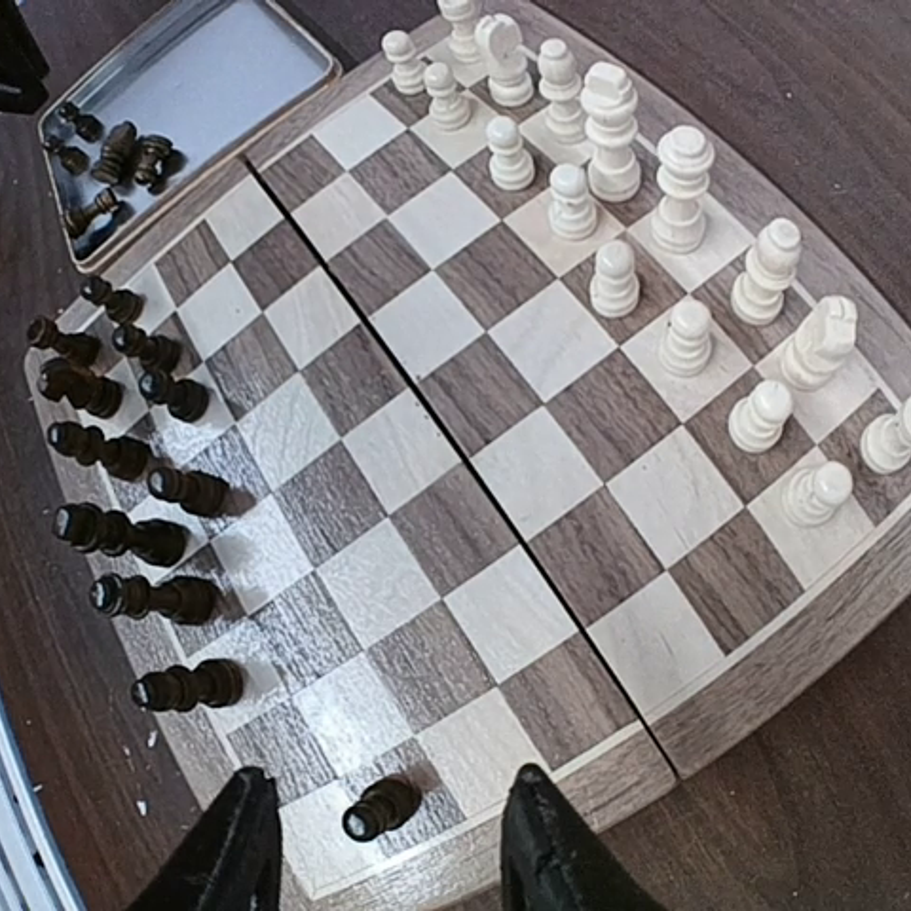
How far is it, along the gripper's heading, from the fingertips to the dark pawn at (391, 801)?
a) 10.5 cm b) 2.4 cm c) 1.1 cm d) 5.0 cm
d

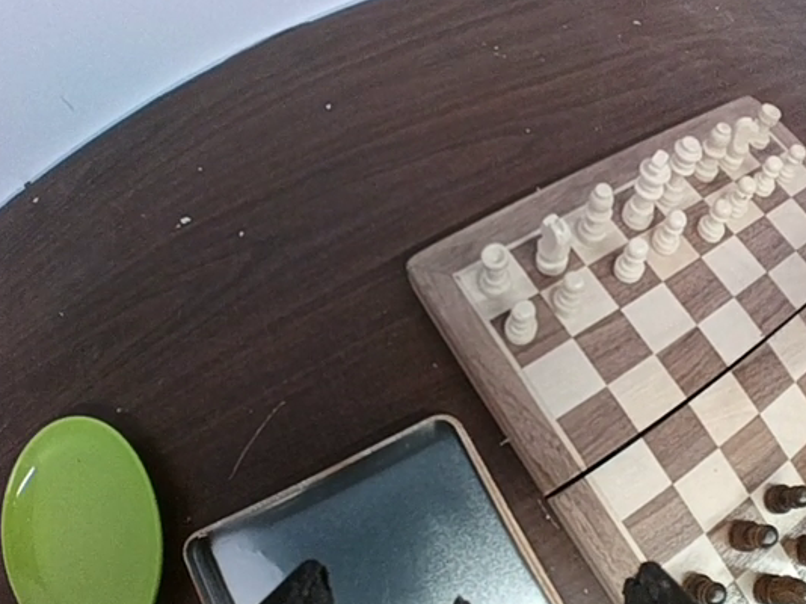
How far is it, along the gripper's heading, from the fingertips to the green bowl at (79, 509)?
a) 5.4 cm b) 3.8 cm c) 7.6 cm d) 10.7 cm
d

